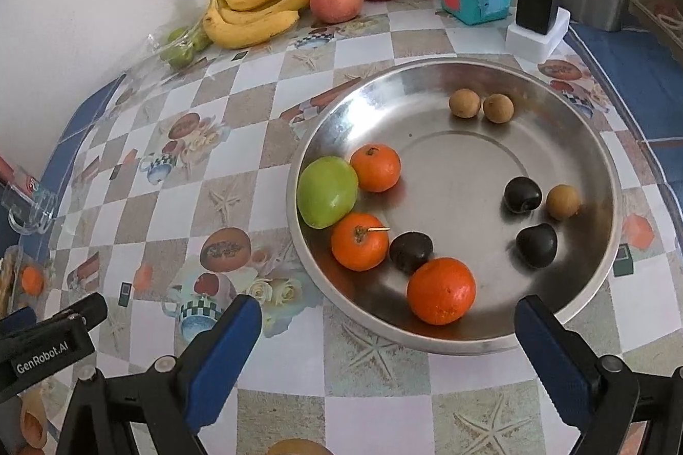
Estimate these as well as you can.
> Is the green fruit @ column 327, row 192 slimmer than 0.096 m?
Yep
> From the camera's view, to reach the round steel tray @ column 581, row 124, which way must the green fruit @ column 327, row 192 travel horizontally?
Right
